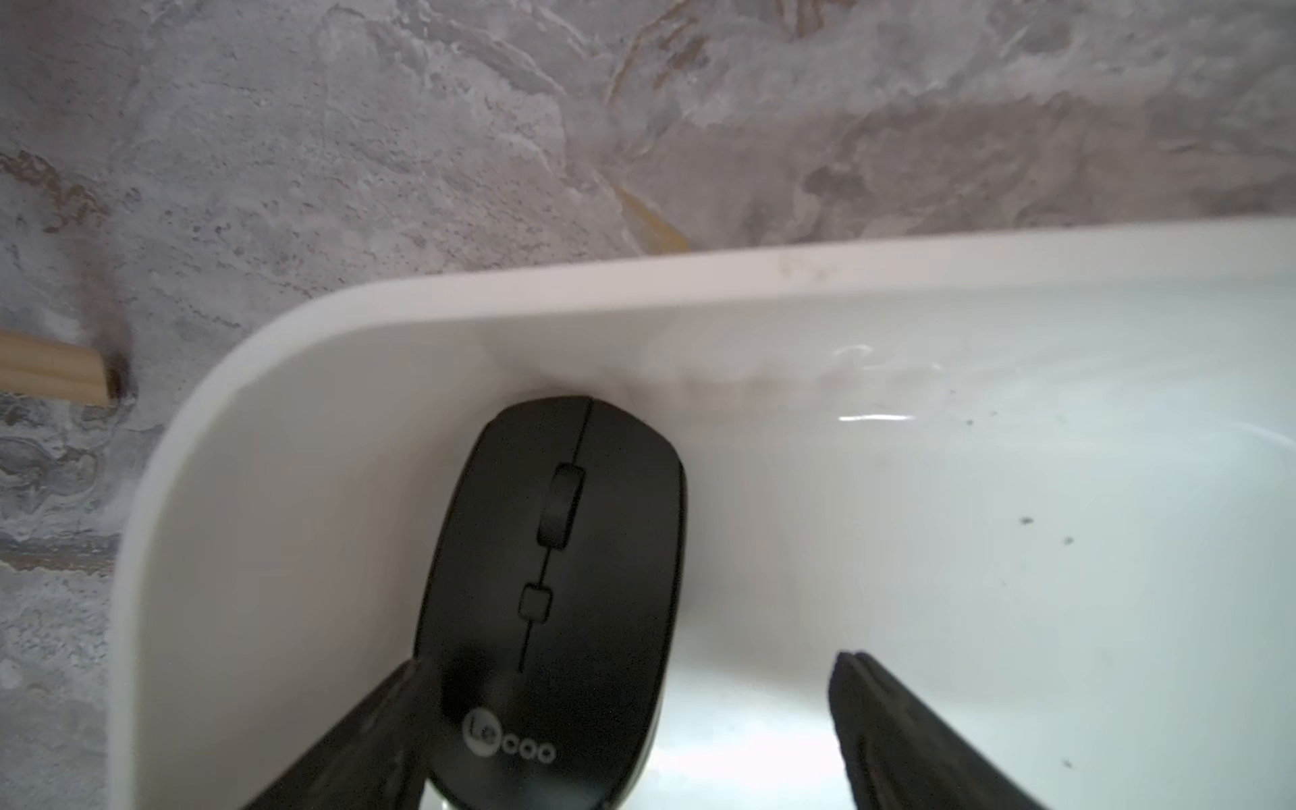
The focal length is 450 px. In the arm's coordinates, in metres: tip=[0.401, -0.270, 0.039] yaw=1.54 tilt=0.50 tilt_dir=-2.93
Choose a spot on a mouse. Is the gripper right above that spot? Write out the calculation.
Mouse: at (551, 597)
Where the gripper would land: (637, 671)
Gap right in the picture ≈ -0.017 m
Gap up in the picture ≈ 0.014 m
Picture right, in the arm's axes = (cos(yaw), sin(yaw)) = (cos(1.54), sin(1.54)) = (0.031, 1.000)
Picture up, in the arm's axes = (-sin(yaw), cos(yaw)) = (-1.000, 0.031)
Move = gap right × picture right + gap up × picture up = -0.017 × (0.031, 1.000) + 0.014 × (-1.000, 0.031) = (-0.015, -0.017) m
Target = tip + move = (0.401, -0.270) + (-0.015, -0.017) = (0.386, -0.287) m
Length of the move = √((-0.015)² + (-0.017)²) = 0.023 m
Lined up (within 0.02 m)? 0.023 ≥ 0.02, so no
